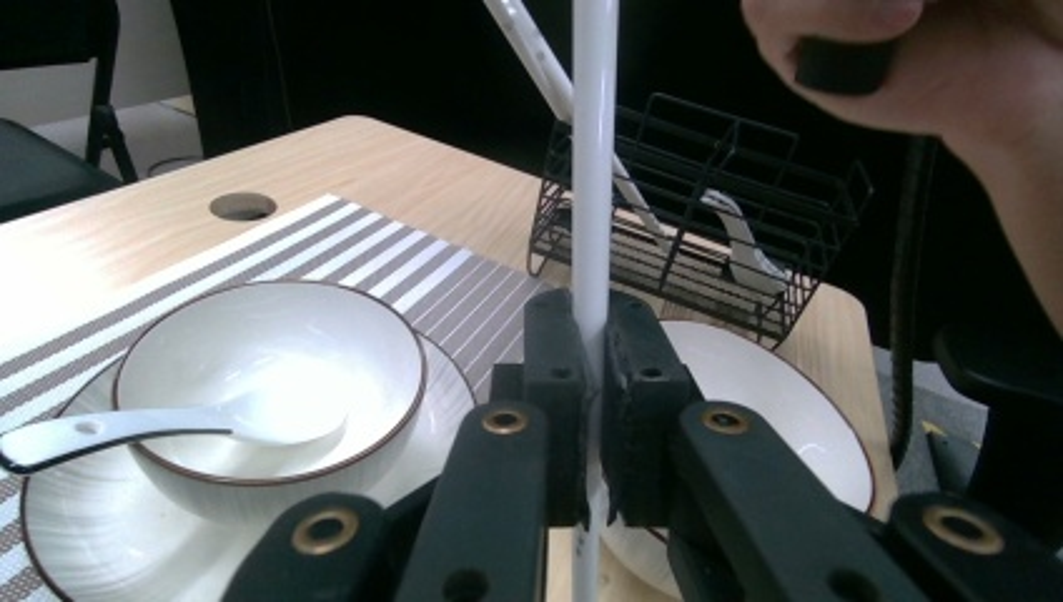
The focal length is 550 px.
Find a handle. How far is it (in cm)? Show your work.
Pixel: (843, 68)
Edge pixels: (798, 65), (889, 68)
Size in pixels = sqrt((889 - 798)^2 + (68 - 65)^2) = 91 px
True size ≈ 2.5 cm
Distance from the camera = focal length * true size / size in pixels = 550 * 2.5 / 91 = 15.1 cm
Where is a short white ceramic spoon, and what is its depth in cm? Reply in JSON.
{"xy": [267, 420], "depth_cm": 23.6}
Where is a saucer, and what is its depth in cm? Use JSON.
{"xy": [119, 548], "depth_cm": 21.2}
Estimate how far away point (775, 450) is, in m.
0.067
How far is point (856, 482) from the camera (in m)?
0.221
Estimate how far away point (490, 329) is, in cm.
37.9
